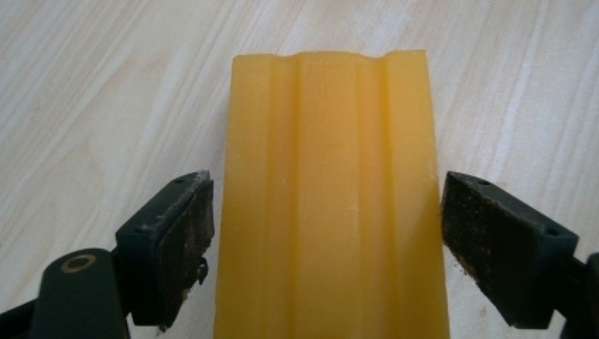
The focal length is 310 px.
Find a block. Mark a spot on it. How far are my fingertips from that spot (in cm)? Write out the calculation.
Where the fingertips would meet: pixel (327, 187), depth ≈ 11.2 cm
Block: pixel (332, 197), depth ≈ 9.9 cm
Forward = object depth - fingertip depth = 9.9 - 11.2 = -1.3 cm
Right of the fingertips ≈ 0.0 cm
Down from the fingertips ≈ 0.2 cm
Straight-line distance = √(forward² + right² + down²) = √((-1.3)² + 0.0² + 0.2²) = 1.3 cm
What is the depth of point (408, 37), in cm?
14.3
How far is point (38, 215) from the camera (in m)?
0.14
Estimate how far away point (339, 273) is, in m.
0.09
